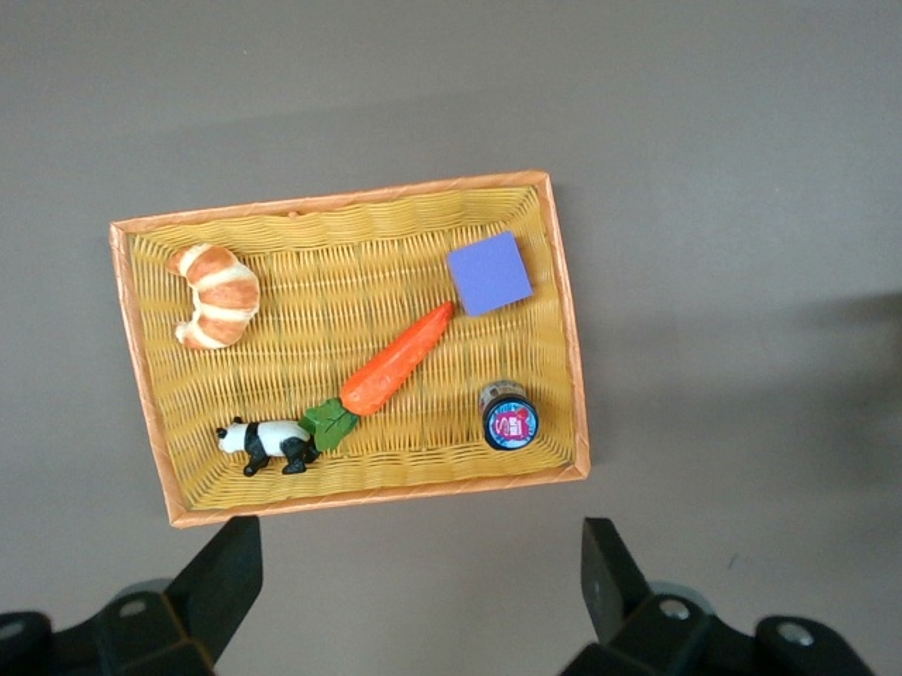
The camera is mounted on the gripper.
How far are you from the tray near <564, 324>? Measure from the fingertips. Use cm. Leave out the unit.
35.1
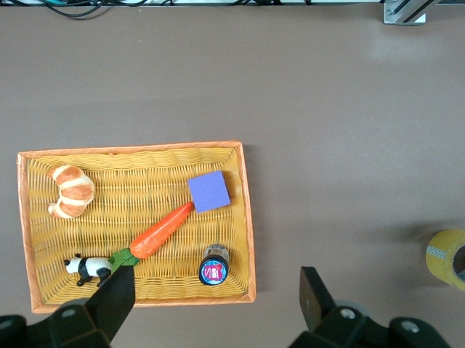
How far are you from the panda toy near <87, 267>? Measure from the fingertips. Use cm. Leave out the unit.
44.6
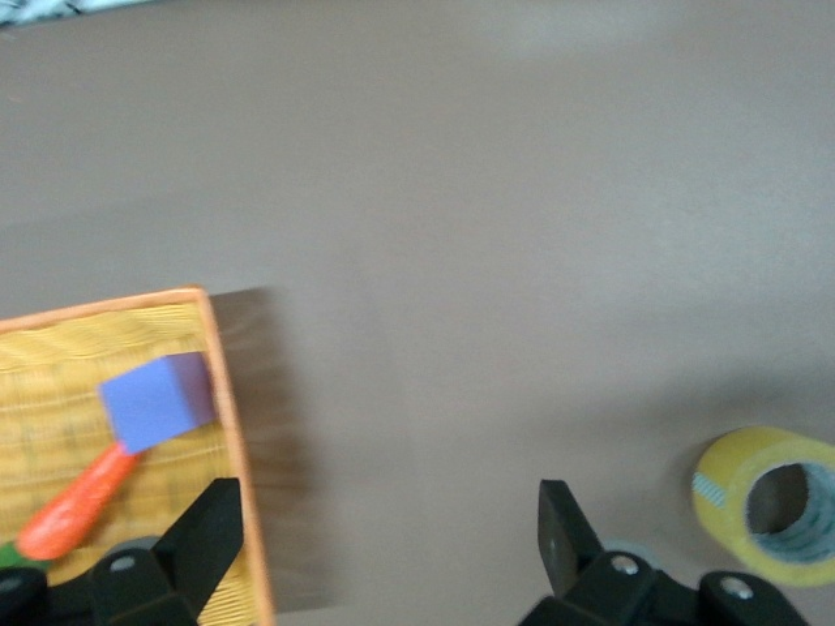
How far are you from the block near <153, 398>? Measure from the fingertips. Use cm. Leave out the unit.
29.4
